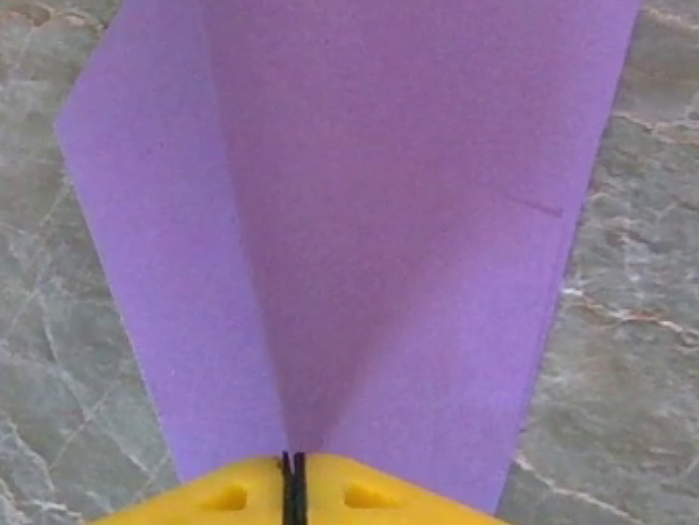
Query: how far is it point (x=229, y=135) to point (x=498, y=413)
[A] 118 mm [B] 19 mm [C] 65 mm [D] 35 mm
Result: C
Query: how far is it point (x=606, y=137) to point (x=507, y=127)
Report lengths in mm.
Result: 16 mm
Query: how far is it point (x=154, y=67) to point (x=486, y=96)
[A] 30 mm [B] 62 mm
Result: B
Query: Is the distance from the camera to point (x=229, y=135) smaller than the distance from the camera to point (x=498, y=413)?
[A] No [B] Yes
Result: A
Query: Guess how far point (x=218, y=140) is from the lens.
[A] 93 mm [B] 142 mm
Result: B
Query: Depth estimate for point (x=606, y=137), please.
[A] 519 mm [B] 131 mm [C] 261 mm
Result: B
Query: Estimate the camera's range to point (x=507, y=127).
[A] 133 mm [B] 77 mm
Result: A
